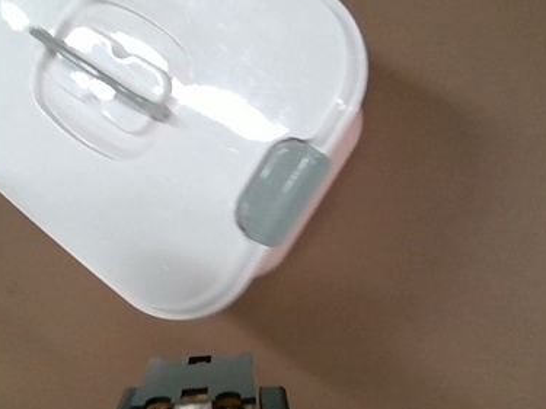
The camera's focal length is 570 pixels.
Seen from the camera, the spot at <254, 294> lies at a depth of 50.5cm.
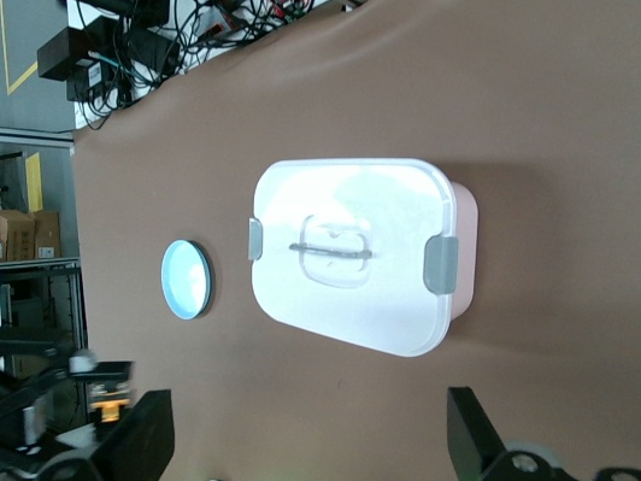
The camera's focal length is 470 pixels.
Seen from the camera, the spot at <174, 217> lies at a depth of 115.7cm.
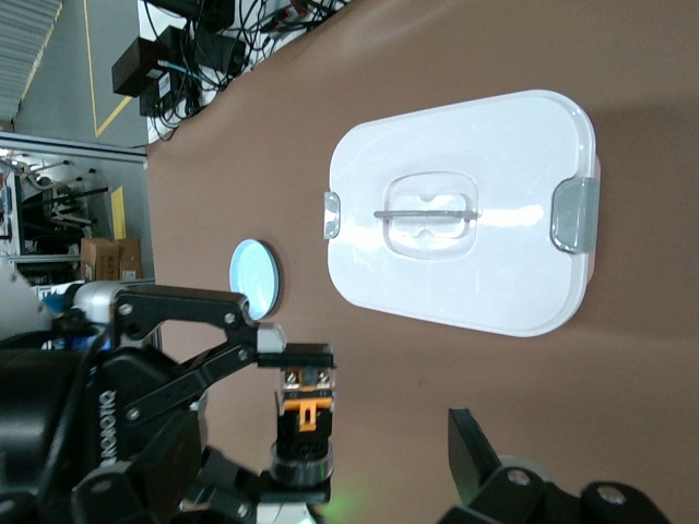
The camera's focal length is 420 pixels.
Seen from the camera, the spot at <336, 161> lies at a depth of 57.1cm.
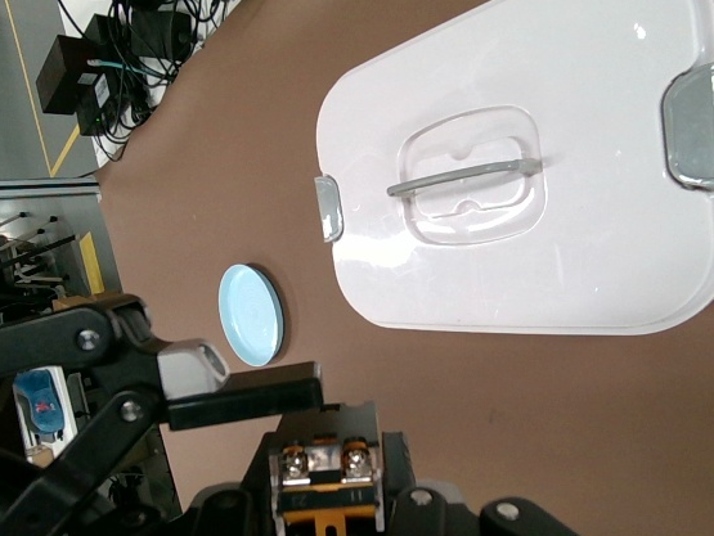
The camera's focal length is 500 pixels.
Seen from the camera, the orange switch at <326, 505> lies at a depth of 12.1cm.
